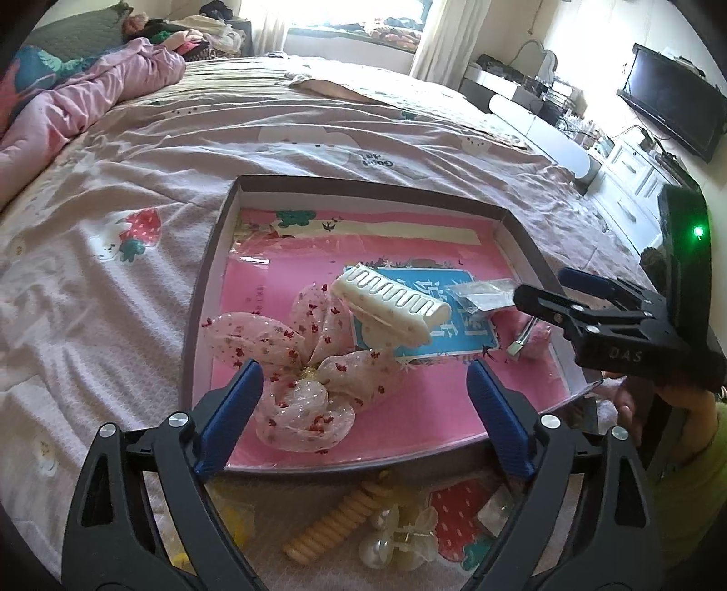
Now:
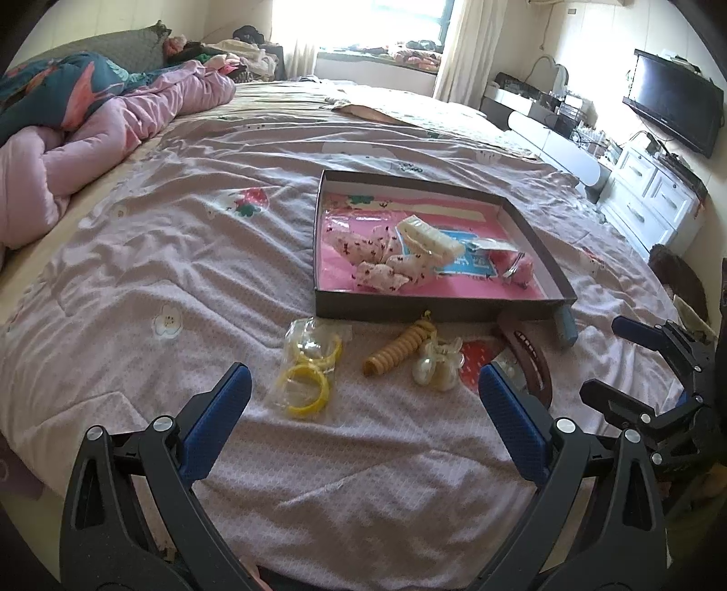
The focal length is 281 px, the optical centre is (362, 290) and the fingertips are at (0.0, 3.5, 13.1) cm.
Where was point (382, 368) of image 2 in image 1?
[308, 561]
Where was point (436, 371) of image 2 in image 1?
[394, 558]
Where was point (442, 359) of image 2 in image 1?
[403, 550]
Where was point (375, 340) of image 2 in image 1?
[295, 516]
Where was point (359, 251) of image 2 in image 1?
[267, 354]
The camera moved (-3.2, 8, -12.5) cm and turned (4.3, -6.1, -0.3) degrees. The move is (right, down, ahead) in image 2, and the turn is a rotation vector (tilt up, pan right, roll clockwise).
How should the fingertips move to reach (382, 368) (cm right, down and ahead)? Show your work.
Match in image 1: (308, 561)
Lens distortion: too large to triangulate
Estimated depth ~ 20.2 cm
Right of the camera ~ 1.5 cm
Down from the camera ~ 5.8 cm
Offset = (right, down, depth) - fingertips = (1.5, 5.8, 20.2) - (0.0, 3.5, 13.1) = (1.5, 2.3, 7.1) cm
Is that point where the fingertips would close? no
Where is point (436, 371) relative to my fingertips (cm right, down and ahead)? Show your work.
Match in image 1: (394, 558)
Lens distortion: too large to triangulate
Estimated depth ~ 20.4 cm
Right of the camera ~ 5.7 cm
Down from the camera ~ 6.2 cm
Offset = (right, down, depth) - fingertips = (5.7, 6.2, 20.4) - (0.0, 3.5, 13.1) = (5.7, 2.7, 7.3) cm
Is that point where the fingertips would close? no
